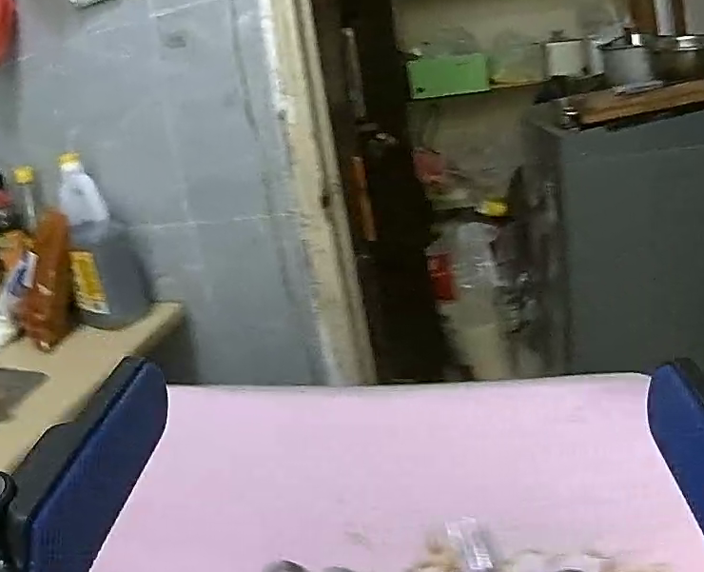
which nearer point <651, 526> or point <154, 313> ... point <651, 526>
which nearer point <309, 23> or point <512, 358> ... point <309, 23>
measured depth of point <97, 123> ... 80 cm
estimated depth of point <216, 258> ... 84 cm
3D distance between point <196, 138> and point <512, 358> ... 134 cm
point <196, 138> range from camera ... 77 cm
